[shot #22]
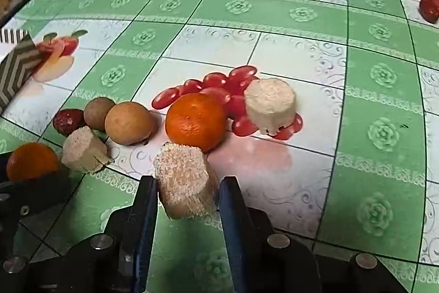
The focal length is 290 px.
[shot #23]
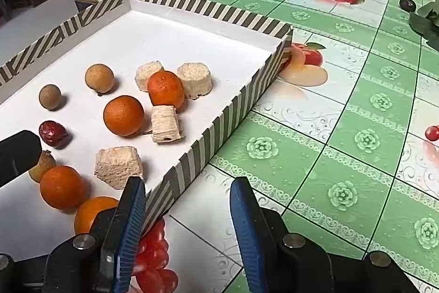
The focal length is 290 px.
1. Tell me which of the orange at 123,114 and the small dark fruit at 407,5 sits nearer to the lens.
orange
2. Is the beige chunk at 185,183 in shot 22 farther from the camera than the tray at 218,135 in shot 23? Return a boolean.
false
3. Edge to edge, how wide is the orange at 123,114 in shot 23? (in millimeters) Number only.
32
